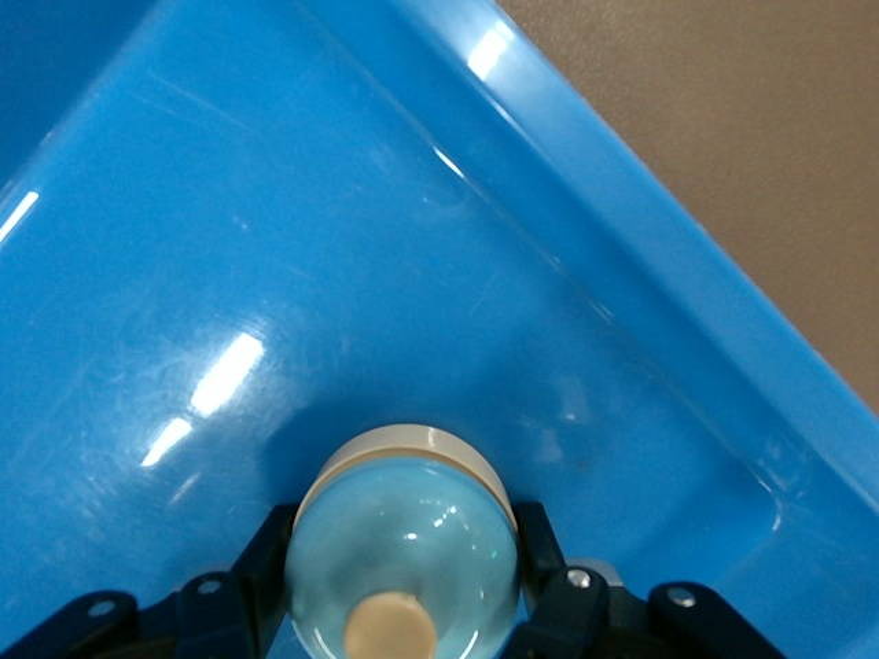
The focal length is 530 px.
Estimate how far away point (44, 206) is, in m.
0.139
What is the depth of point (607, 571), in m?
0.154
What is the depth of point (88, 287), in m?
0.143
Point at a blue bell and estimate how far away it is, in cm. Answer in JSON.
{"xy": [401, 549], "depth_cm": 11.2}
